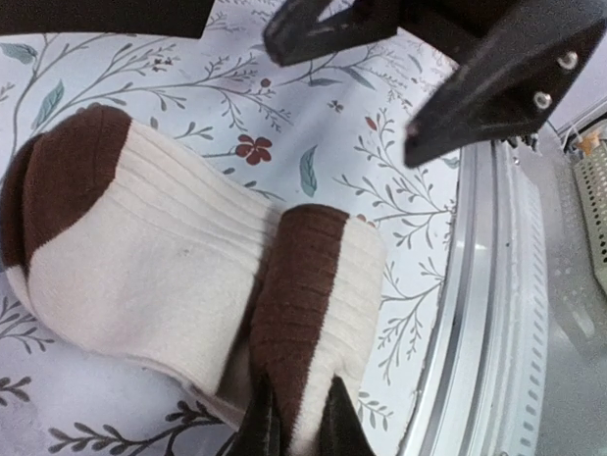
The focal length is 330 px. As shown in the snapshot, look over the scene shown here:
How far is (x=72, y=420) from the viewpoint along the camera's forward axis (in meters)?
0.07

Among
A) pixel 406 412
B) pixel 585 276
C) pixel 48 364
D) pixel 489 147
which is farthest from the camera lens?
pixel 585 276

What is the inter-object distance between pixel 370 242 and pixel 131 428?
100mm

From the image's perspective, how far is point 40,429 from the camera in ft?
0.22

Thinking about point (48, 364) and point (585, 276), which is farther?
point (585, 276)

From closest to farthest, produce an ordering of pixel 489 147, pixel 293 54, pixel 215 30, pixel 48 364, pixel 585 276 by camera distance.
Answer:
pixel 48 364, pixel 293 54, pixel 215 30, pixel 489 147, pixel 585 276

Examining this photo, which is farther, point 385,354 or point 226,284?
point 385,354

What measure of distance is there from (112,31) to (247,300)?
0.15m

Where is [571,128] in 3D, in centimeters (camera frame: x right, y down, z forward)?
(52.8, -19.2, 49.3)

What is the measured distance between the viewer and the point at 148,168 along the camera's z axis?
0.10 metres

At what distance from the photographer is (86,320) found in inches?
2.92

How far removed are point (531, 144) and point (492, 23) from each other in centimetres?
36.2

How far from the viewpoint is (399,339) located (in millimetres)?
142

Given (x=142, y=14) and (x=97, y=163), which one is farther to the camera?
(x=142, y=14)

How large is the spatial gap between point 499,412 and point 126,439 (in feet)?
0.62

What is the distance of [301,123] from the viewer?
16.8 centimetres

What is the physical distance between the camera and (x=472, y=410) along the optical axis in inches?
5.70

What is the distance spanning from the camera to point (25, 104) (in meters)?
0.10

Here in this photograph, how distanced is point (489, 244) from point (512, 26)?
0.18 metres

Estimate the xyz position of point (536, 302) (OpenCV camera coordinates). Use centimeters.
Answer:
(18.2, 5.9, 21.4)

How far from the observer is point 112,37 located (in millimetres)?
133

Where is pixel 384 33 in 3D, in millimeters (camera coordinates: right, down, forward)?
(38, -89, 134)

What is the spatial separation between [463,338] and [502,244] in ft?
0.31
